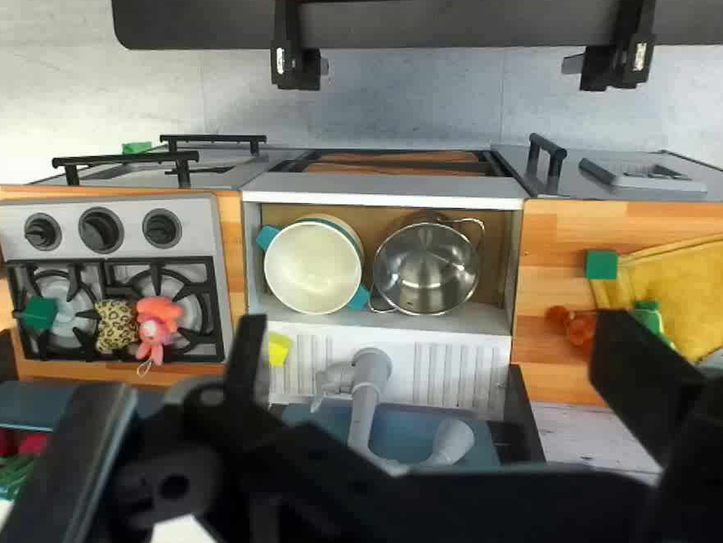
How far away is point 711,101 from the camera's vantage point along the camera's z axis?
3.744 feet

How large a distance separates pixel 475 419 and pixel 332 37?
0.460 m

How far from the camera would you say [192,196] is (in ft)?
2.302

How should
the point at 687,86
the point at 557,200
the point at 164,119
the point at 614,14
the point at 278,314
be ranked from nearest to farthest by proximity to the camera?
1. the point at 614,14
2. the point at 557,200
3. the point at 278,314
4. the point at 687,86
5. the point at 164,119

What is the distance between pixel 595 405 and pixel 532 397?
2.80 inches

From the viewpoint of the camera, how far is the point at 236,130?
4.123ft

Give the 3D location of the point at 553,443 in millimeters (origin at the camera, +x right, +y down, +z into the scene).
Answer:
(204, 184, 652)

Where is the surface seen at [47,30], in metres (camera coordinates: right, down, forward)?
(-0.661, -0.507, 1.233)

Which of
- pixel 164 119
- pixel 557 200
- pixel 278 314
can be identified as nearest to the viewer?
pixel 557 200

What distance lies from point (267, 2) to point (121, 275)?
377 mm

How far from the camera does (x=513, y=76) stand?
45.89 inches

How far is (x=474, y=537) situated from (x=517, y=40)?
51.1 cm

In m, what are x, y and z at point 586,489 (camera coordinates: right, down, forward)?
(0.036, 0.035, 0.098)

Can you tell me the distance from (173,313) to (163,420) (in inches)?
24.72

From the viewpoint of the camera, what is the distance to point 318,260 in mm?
799

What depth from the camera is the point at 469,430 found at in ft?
2.188

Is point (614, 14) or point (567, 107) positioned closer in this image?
point (614, 14)

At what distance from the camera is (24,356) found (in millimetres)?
803

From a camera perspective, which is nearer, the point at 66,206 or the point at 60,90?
the point at 66,206

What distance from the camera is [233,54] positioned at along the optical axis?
120.8cm

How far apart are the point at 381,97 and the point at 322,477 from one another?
3.870 ft

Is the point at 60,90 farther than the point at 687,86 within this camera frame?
Yes

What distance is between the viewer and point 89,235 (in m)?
0.716
